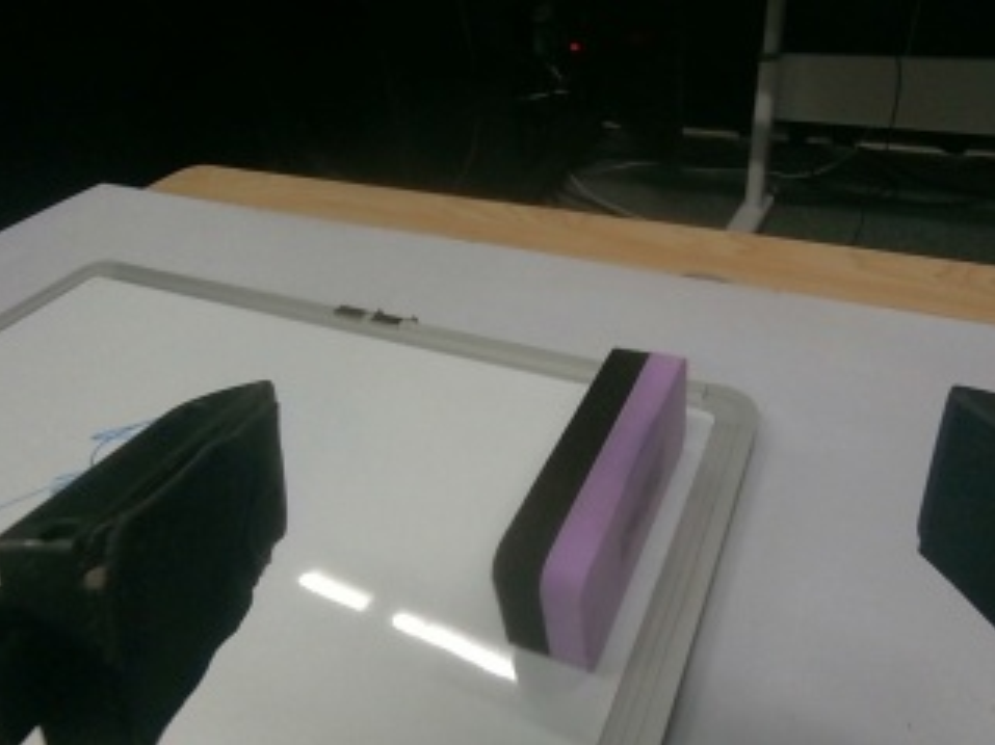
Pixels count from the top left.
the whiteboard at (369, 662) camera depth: 22.4 cm
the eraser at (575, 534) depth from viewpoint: 19.4 cm
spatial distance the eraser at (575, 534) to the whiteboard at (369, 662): 8.8 cm
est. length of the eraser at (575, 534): 11.0 cm
